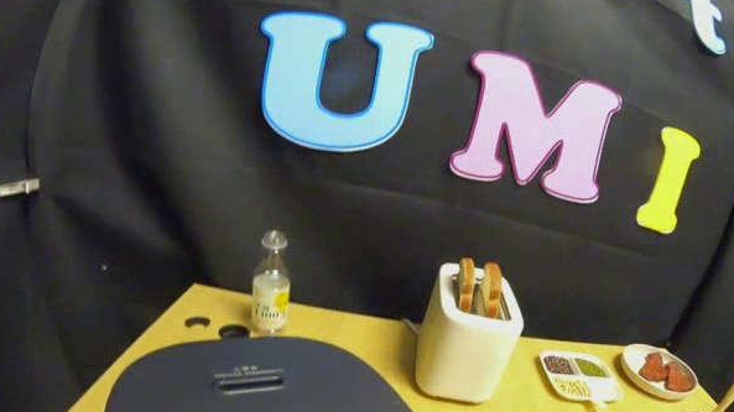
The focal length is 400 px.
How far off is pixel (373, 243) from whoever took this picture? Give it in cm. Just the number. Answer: 78.1
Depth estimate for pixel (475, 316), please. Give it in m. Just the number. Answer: 0.503
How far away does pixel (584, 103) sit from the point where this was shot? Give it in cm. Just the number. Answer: 73.6
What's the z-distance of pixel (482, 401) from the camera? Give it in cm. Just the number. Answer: 52.0
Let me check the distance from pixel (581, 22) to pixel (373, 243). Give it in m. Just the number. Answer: 0.730
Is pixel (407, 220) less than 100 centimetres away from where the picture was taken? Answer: Yes
